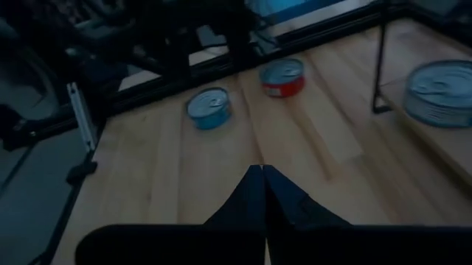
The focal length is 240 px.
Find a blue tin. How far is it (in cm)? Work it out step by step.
Location: (209, 107)
Opposite edges: (191, 119), (228, 99)
Apparent span = √((228 − 191)² + (119 − 99)²) = 42 px
Actual span ≈ 7.6 cm
Distance from the camera = focal length × actual span ÷ apparent span = 240 × 7.6 ÷ 42 = 43.4 cm
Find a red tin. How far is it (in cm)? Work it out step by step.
Location: (282, 76)
Opposite edges: (260, 78), (304, 78)
Apparent span = 304 − 260 = 44 px
Actual span ≈ 8.1 cm
Distance from the camera = focal length × actual span ÷ apparent span = 240 × 8.1 ÷ 44 = 44.2 cm
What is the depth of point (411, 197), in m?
0.268
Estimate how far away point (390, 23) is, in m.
0.529
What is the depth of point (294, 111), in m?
0.418
